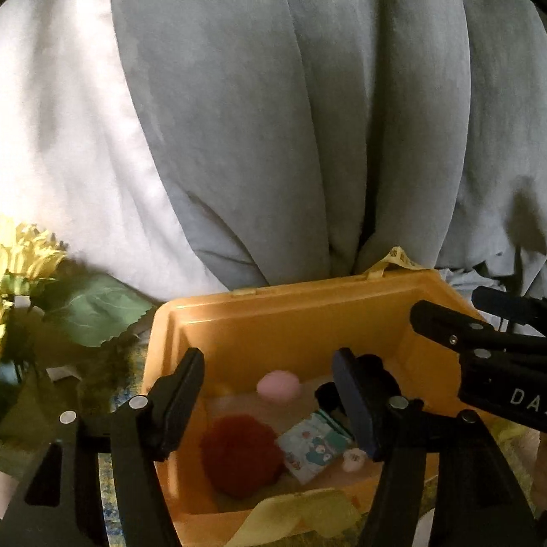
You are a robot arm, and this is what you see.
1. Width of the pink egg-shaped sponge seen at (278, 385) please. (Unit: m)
about 0.047 metres
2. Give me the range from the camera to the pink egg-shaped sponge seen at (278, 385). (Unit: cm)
about 25.3 centimetres
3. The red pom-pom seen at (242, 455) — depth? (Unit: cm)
about 18.5 centimetres
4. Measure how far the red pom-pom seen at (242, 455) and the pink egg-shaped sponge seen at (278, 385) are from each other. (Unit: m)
about 0.085 metres
